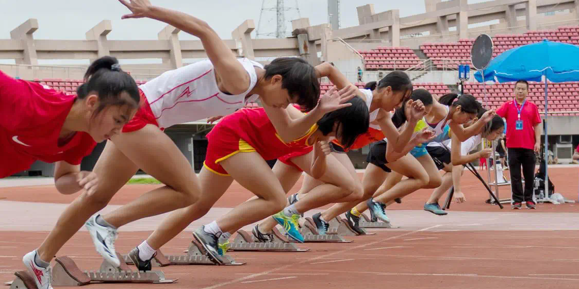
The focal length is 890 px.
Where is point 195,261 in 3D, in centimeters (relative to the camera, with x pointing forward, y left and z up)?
(716, 75, -94)

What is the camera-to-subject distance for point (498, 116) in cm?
1265

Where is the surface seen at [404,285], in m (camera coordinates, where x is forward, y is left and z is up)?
(5.70, -0.73, -0.89)

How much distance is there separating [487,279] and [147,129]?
2.46m

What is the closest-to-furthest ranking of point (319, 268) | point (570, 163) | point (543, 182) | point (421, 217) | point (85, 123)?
point (85, 123) < point (319, 268) < point (421, 217) < point (543, 182) < point (570, 163)

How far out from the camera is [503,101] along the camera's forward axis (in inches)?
1875

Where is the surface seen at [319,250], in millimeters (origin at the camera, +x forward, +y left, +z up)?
(8408, -285, -996)

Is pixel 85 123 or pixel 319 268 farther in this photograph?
pixel 319 268

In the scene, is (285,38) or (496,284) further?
(285,38)

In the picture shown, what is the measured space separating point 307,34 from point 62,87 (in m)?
16.6

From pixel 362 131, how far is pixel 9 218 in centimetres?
915

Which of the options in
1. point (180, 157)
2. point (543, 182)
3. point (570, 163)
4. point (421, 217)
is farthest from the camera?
point (570, 163)

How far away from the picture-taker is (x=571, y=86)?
48860mm

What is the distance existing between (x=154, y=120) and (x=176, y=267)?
1.75 m

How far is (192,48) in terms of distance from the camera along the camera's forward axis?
166 ft

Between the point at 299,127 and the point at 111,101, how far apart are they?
240 centimetres

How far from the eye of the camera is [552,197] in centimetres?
1651

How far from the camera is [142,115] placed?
219 inches

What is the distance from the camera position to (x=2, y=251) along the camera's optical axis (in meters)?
8.55

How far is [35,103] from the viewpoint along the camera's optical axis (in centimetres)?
382

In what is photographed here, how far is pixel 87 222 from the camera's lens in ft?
19.7

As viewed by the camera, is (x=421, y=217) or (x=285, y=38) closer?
(x=421, y=217)

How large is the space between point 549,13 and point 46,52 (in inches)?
1395
